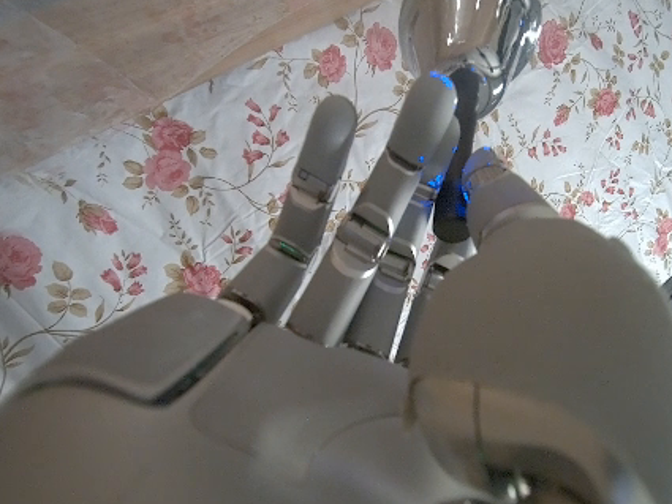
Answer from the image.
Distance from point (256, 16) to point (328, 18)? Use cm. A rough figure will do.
16cm
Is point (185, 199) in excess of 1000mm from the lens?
No
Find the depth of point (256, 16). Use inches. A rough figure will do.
18in
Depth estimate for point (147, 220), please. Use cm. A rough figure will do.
57cm
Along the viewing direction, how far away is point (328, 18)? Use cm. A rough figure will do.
57cm
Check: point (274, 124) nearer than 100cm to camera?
Yes
